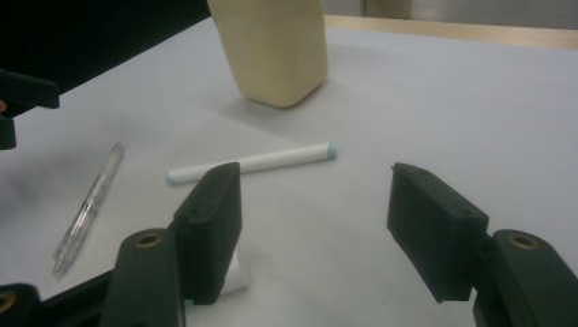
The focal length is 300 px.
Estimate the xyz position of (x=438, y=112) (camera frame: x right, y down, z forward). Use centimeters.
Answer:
(13.2, -4.5, 26.0)

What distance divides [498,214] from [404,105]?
0.424ft

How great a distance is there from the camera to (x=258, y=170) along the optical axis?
0.822 ft

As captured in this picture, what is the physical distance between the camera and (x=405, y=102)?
27.8 cm

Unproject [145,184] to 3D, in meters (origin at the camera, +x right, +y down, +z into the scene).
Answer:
(-0.129, 0.019, 0.265)

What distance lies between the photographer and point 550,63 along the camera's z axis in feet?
0.916

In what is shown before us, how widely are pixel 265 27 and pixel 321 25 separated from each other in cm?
6.6

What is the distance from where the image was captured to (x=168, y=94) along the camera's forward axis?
1.267 ft

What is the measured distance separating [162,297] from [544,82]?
339mm

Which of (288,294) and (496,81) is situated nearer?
(288,294)

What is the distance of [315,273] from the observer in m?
0.176

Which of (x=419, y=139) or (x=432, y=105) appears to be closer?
(x=419, y=139)

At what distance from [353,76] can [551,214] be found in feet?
0.712

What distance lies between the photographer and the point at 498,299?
6.2cm

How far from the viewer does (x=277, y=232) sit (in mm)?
202

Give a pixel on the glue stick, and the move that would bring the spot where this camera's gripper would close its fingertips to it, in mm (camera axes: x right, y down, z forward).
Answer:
(235, 277), offset (-39, 57, 53)

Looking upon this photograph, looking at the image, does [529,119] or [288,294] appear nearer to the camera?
[288,294]

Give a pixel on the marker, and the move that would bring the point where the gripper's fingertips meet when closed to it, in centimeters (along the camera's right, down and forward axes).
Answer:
(251, 164), offset (-4.0, -0.6, 13.6)

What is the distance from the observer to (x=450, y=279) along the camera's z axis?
0.073 meters
